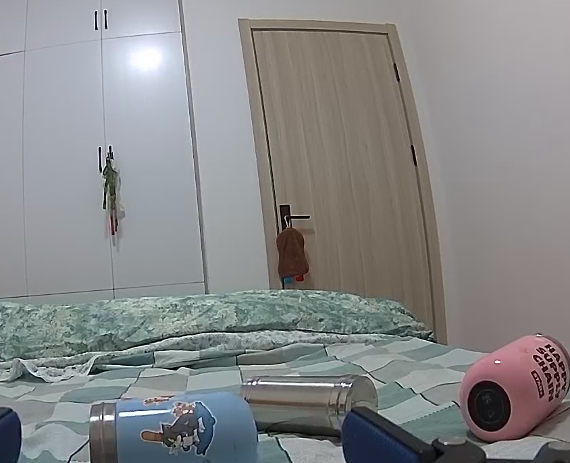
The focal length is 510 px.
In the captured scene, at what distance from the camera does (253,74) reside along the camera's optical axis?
8.419 ft

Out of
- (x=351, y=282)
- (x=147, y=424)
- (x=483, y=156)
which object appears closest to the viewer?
(x=147, y=424)

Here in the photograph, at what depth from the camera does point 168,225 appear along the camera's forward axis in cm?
233.7

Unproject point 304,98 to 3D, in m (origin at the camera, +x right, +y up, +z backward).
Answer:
(0.117, 0.694, -2.599)

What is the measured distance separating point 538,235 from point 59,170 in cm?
217.9

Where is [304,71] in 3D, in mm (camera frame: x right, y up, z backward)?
(130, 859, -2630)

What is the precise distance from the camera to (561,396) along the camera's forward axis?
406mm

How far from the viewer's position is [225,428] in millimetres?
320

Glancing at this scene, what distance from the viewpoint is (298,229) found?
2.465m

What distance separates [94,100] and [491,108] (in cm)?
189.8

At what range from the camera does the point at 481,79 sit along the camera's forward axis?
84.59 inches

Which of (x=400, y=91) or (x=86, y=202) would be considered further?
(x=400, y=91)

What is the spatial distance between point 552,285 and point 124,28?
238.2 cm

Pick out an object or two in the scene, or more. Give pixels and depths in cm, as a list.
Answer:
- blue cartoon cup [174, 451]: 30.2 cm
- wooden door [340, 160]: 257.8 cm
- rolled green quilt [83, 329]: 112.6 cm
- steel cup [311, 403]: 48.1 cm
- pink cup [515, 396]: 37.3 cm
- white wardrobe [43, 141]: 228.5 cm

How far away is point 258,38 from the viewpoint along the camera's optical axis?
2.613 m

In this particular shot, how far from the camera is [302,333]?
114.8 centimetres

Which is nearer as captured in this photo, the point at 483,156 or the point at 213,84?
the point at 483,156

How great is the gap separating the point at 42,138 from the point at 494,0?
2.236 metres
